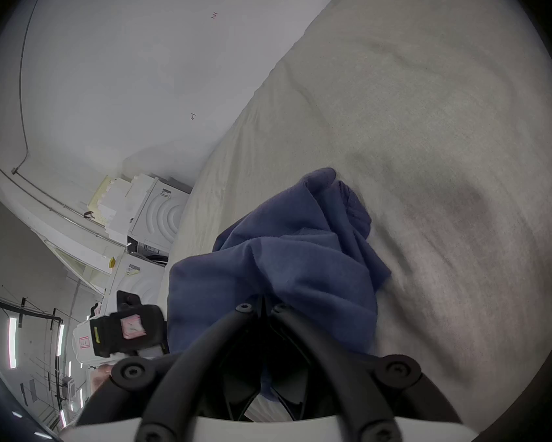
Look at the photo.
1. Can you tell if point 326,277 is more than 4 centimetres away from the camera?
yes
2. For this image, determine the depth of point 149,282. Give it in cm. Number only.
91.5
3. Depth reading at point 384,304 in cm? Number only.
7.7
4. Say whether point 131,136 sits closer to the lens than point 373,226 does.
no
